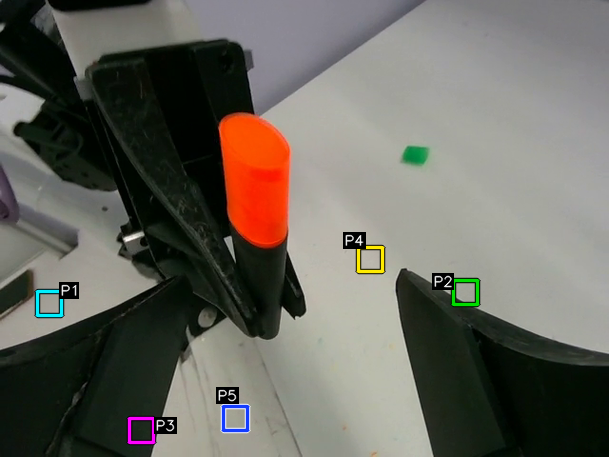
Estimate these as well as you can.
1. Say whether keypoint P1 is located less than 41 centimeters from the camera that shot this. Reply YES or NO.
NO
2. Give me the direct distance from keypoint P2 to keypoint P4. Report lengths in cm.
about 12.0 centimeters
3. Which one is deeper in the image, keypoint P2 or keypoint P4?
keypoint P4
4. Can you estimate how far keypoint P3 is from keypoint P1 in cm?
about 72.3 centimeters
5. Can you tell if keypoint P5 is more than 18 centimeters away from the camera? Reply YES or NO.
YES
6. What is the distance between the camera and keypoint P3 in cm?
about 10.4 centimeters
